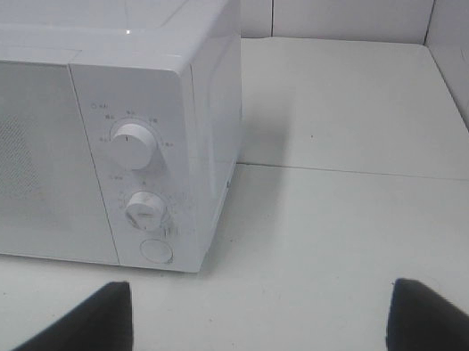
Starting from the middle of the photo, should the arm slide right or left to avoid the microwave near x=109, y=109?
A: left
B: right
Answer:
B
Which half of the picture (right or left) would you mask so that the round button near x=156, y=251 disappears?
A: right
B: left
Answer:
B
